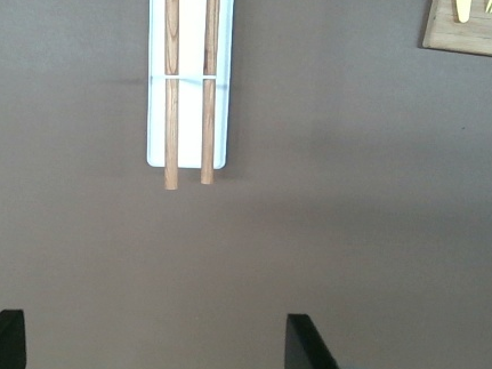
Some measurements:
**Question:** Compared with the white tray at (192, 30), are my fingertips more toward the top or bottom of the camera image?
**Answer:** bottom

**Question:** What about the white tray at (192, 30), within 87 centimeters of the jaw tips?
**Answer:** yes

